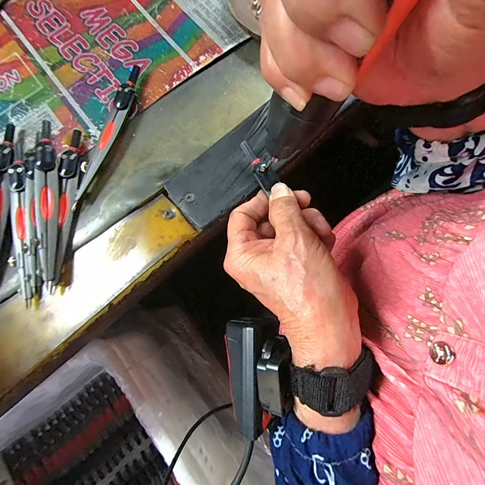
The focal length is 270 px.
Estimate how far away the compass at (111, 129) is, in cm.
22.1
